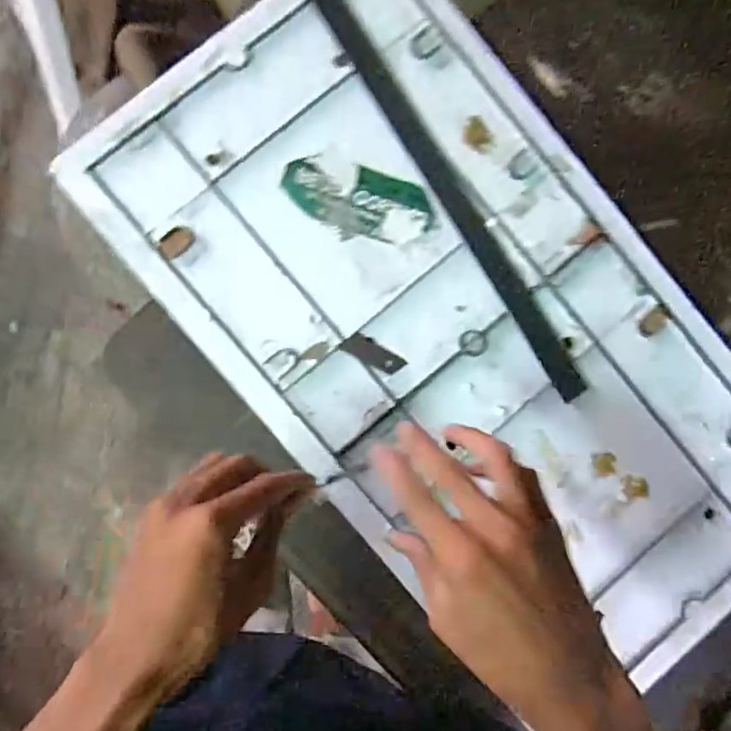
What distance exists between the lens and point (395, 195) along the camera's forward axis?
484mm

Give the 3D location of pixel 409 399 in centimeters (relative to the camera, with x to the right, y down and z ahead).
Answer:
(3.7, 2.8, 47.0)

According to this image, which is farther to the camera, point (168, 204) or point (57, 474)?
point (57, 474)

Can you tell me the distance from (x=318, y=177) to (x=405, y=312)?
0.127 m

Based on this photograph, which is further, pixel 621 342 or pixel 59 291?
pixel 59 291

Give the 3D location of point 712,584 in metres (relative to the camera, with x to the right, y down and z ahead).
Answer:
(0.291, 0.182, 0.450)

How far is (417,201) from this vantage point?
48.3cm

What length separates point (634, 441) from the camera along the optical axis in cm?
46.4

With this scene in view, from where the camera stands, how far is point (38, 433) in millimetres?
1256

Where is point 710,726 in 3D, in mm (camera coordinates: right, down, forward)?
(295, 308, 450)

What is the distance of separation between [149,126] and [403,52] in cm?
21.0

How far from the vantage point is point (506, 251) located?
480 mm

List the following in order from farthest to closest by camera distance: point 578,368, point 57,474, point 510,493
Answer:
point 57,474, point 578,368, point 510,493

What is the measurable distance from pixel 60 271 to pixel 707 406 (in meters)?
1.265

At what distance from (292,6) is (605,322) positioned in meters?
0.355

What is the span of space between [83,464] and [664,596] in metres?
1.200

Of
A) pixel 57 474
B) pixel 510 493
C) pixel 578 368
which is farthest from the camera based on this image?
pixel 57 474

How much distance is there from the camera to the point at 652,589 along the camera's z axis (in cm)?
44.9

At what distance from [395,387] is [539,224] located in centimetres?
18.0

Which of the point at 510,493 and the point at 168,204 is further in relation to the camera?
the point at 168,204

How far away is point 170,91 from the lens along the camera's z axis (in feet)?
1.613

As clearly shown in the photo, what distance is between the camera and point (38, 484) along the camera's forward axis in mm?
1258

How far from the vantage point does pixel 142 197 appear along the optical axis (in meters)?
0.478
